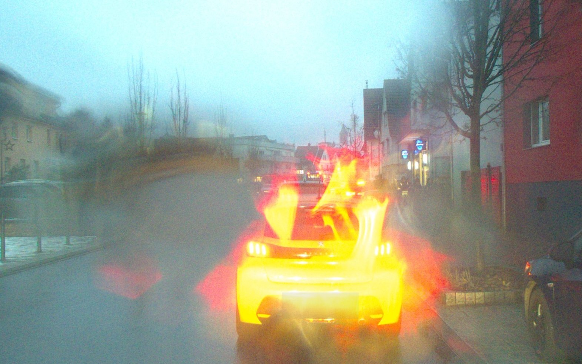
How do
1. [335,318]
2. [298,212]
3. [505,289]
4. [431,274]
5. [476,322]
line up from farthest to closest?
[431,274]
[505,289]
[476,322]
[298,212]
[335,318]

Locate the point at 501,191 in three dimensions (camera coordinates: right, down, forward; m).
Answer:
(6.60, 0.28, 18.49)

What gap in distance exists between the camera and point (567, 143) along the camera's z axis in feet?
44.4

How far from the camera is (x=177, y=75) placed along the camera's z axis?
30401 millimetres

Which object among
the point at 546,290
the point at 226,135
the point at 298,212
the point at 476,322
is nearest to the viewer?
the point at 546,290

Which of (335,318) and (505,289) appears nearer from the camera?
(335,318)

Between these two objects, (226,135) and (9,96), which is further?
(9,96)

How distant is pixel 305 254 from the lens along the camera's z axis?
5.61 meters

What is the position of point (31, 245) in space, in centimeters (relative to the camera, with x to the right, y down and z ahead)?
(-658, 153, 1554)

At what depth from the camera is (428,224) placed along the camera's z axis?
2152 centimetres

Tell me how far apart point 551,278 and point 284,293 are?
2.35m

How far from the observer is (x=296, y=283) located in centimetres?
567

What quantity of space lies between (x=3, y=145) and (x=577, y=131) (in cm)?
4131

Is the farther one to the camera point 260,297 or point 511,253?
point 511,253

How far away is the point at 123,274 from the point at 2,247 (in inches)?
232

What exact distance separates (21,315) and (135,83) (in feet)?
58.7

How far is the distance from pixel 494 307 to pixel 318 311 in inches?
116

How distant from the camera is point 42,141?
50.7 meters

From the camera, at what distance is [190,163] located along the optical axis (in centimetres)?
7191

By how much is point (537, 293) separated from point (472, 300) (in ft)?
7.35

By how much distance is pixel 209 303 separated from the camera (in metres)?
8.08

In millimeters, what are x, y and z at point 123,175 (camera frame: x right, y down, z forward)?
(-20791, -786, 75303)

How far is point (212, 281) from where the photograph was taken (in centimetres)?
986
